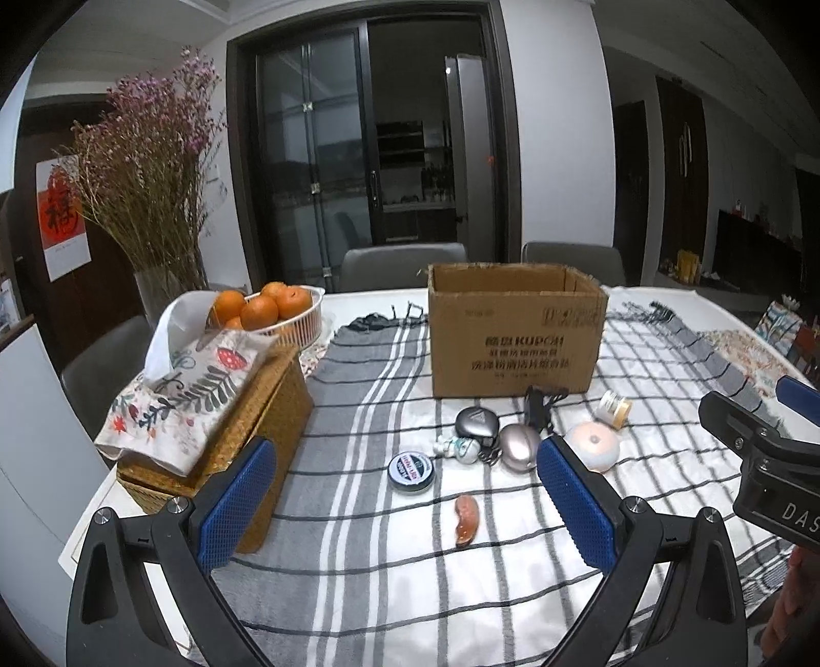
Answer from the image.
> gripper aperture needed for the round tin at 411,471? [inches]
roughly 1.9 in
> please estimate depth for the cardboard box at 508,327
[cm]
roughly 35.8 cm
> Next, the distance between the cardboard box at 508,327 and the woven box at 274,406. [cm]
roughly 27.8 cm
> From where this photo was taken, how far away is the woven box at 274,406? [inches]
roughly 12.3 in
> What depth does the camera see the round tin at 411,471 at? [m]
roughly 0.303 m
